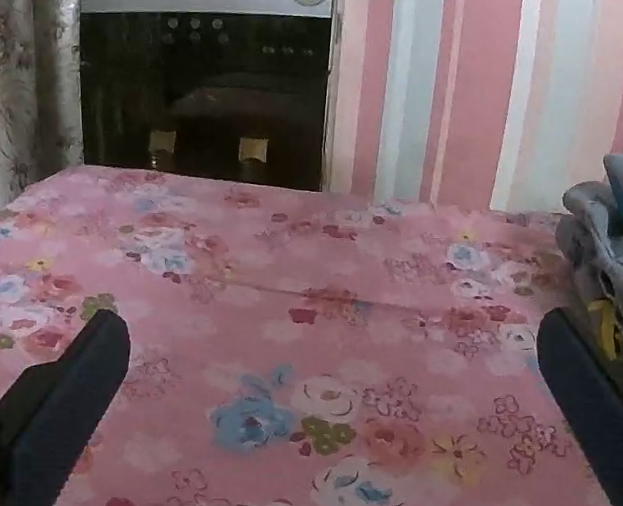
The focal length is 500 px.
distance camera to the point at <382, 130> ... 0.920 meters
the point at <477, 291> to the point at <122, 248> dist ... 0.267 meters
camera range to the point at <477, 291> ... 0.347 meters
